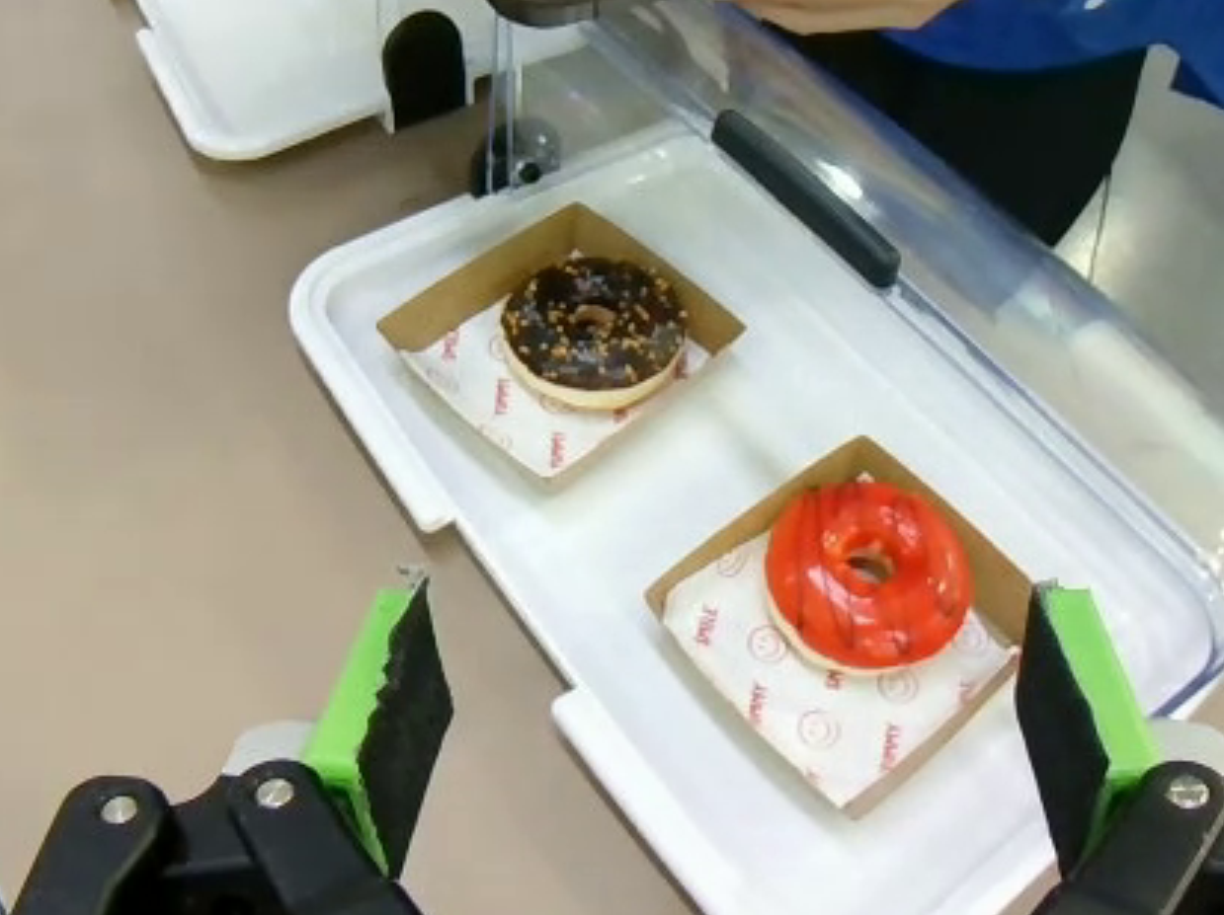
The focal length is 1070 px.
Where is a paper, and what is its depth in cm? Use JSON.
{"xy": [843, 729], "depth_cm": 43.4}
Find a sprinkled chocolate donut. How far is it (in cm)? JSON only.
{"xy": [594, 324], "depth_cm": 54.4}
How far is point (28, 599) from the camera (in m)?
0.427
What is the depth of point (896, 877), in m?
0.391
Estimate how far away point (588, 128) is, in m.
0.693
